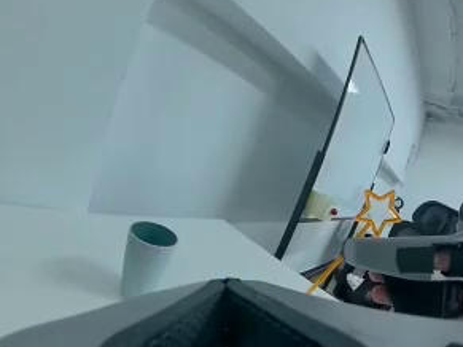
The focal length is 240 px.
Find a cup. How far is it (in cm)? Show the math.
Position in the image: (150, 258)
Endpoints: (125, 257), (168, 264)
Size in pixels = sqrt((168 - 125)^2 + (264 - 257)^2) = 44 px
Physical size ≈ 6.5 cm
Distance = focal length * physical size / size in pixels = 240 * 6.5 / 44 = 35.5 cm
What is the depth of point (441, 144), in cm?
358.4
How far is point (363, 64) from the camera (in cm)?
98.9
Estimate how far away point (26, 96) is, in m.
0.41
